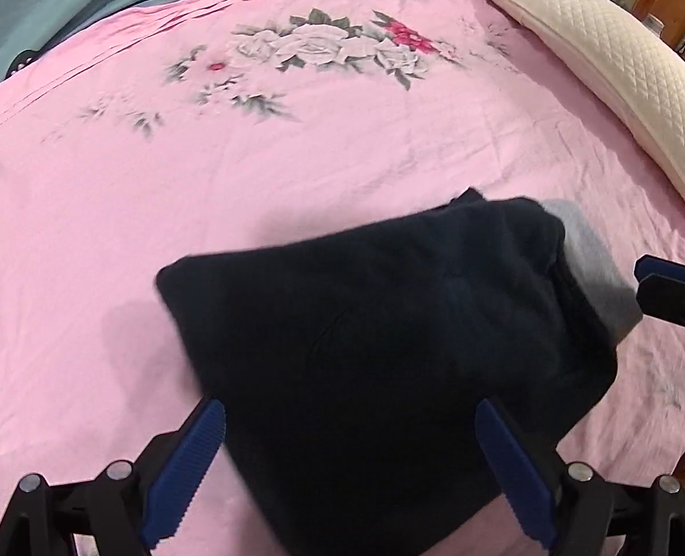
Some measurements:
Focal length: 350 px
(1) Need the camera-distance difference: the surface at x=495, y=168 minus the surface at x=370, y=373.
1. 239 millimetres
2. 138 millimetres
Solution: 2.
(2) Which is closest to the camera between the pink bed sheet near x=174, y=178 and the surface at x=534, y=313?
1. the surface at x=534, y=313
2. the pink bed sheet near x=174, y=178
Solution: 1.
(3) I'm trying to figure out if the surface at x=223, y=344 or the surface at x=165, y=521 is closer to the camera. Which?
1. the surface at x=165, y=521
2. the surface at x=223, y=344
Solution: 1.
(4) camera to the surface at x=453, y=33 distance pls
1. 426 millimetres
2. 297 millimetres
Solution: 1.
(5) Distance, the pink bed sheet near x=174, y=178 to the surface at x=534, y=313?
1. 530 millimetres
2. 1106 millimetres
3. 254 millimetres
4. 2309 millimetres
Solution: 3.
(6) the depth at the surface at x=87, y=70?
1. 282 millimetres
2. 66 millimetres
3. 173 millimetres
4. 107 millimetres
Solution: 1.
